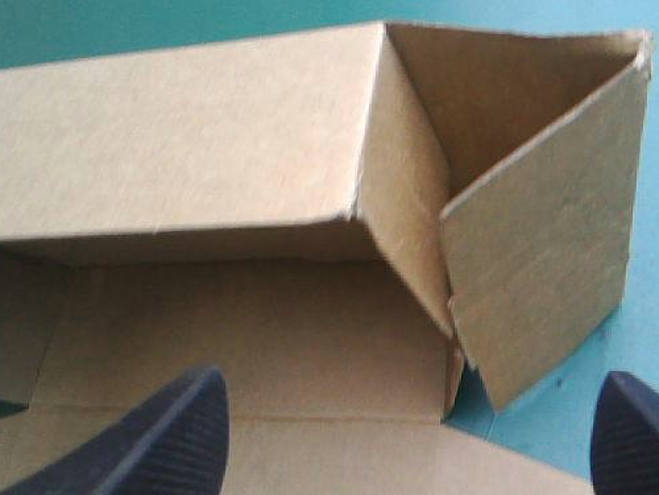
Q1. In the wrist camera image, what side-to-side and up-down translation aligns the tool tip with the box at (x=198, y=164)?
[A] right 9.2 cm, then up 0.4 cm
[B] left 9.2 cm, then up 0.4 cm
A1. [B] left 9.2 cm, then up 0.4 cm

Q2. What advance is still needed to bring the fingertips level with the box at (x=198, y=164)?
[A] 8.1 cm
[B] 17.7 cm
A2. [B] 17.7 cm

